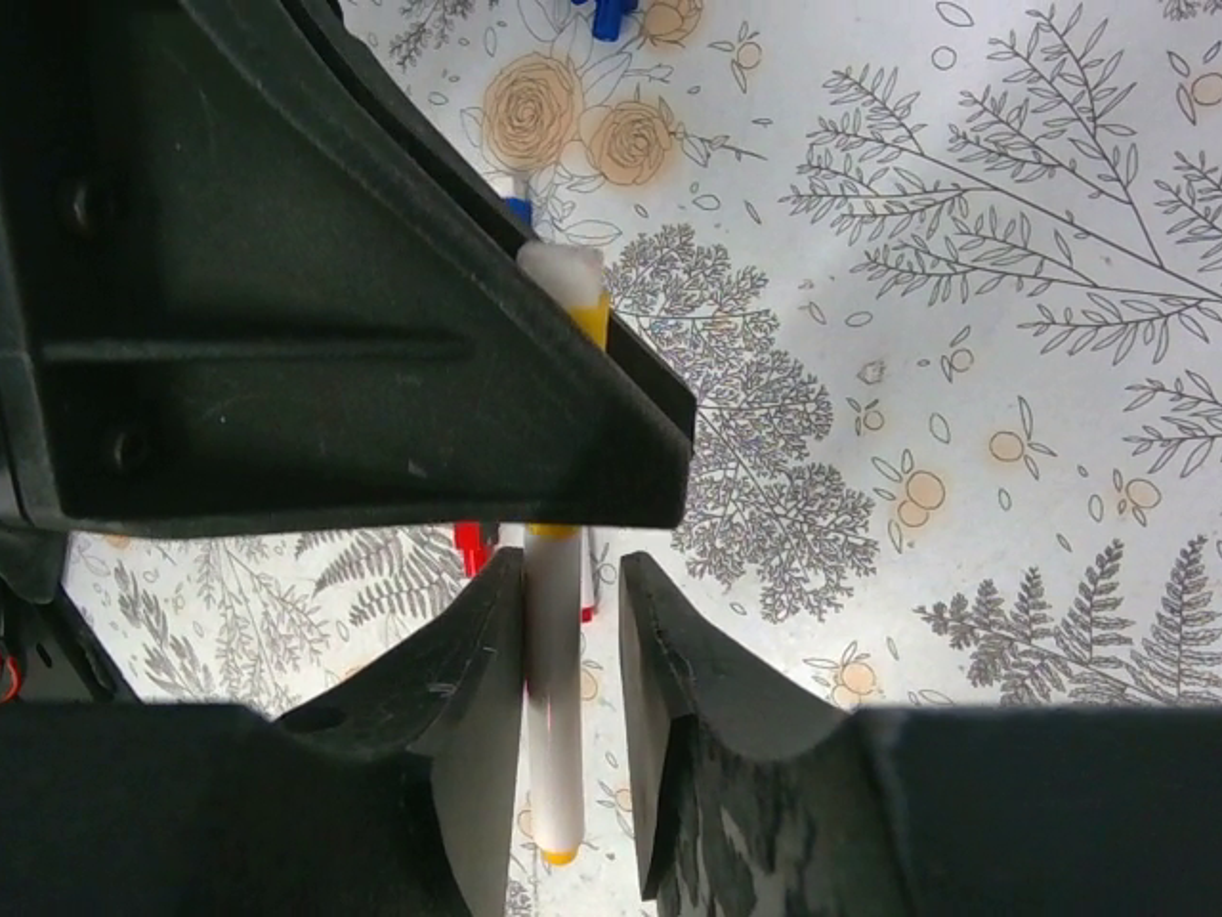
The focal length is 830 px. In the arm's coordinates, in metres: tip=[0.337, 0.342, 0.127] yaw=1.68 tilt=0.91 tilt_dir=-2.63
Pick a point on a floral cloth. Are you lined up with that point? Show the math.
Floral cloth: pixel (984, 224)
Spot straight below the gripper: (757, 505)
Gap right in the image ≈ 0.063 m
Gap up in the image ≈ 0.080 m
Image right, in the arm's axes = (cos(yaw), sin(yaw)) = (cos(1.68), sin(1.68)) = (-0.109, 0.994)
Image up, in the arm's axes = (-sin(yaw), cos(yaw)) = (-0.994, -0.109)
Move = gap right * image right + gap up * image up = 0.063 * (-0.109, 0.994) + 0.080 * (-0.994, -0.109) = (-0.086, 0.054) m
Goal = tip + move = (0.337, 0.342) + (-0.086, 0.054) = (0.251, 0.396) m
Distance to move = sqrt((-0.086)^2 + 0.054^2) = 0.102 m
Lined up (within 0.02 m)? 0.102 >= 0.02, so no
